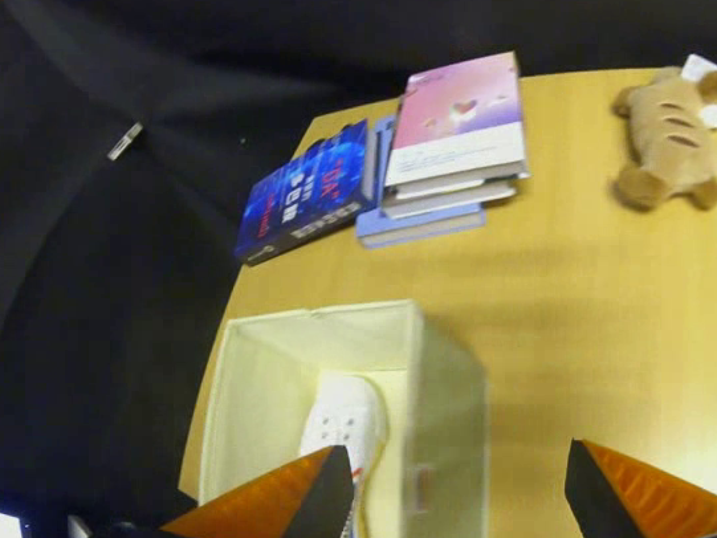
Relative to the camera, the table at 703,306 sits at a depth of 322 mm.
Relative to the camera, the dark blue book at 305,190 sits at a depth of 646 mm.
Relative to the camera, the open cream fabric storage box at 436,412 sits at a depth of 282 mm.
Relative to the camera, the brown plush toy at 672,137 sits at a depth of 363 mm.
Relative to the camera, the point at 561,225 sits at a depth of 457 mm.
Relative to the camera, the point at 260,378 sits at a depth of 410 mm.
